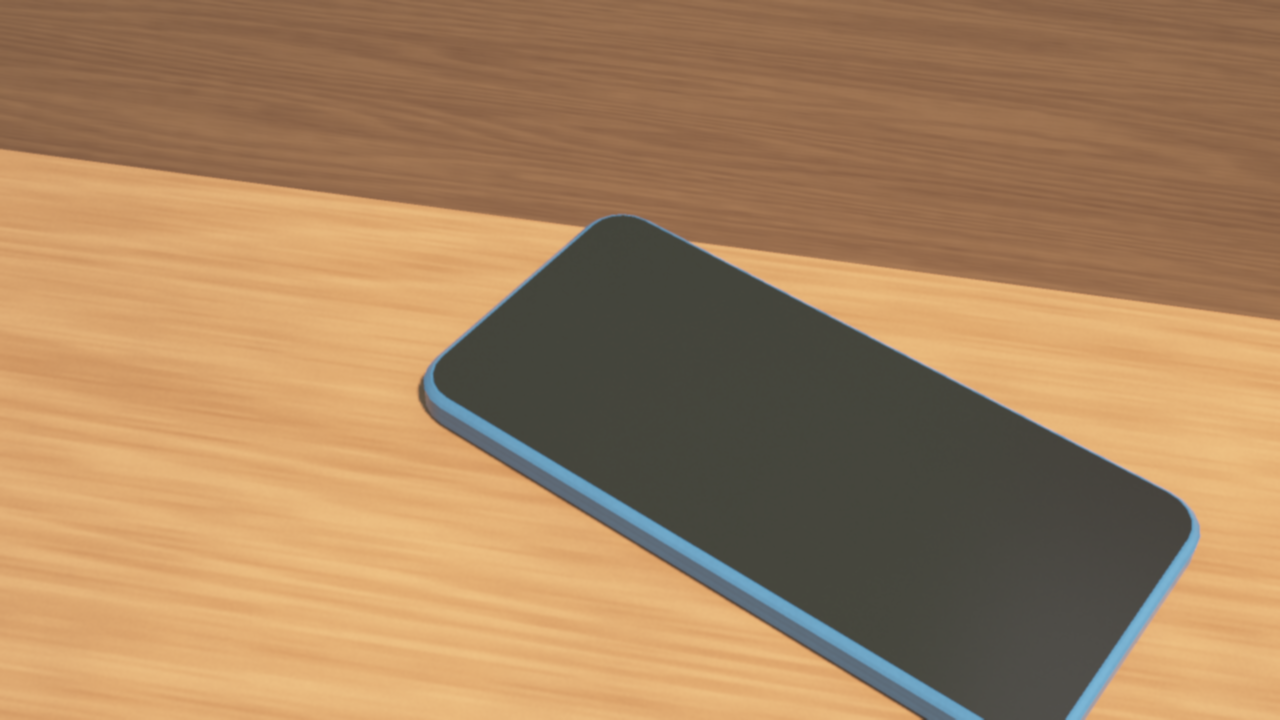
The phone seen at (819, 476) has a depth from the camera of 36.7 cm.
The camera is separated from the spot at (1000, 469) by 37.0 cm.
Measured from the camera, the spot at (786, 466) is 36.9 cm away.
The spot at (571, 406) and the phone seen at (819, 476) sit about 5.3 cm from each other.
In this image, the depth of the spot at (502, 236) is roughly 42.6 cm.
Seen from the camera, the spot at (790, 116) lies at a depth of 160.0 cm.
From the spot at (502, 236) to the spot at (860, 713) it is 14.8 cm.
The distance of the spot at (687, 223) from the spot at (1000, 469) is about 114.0 cm.
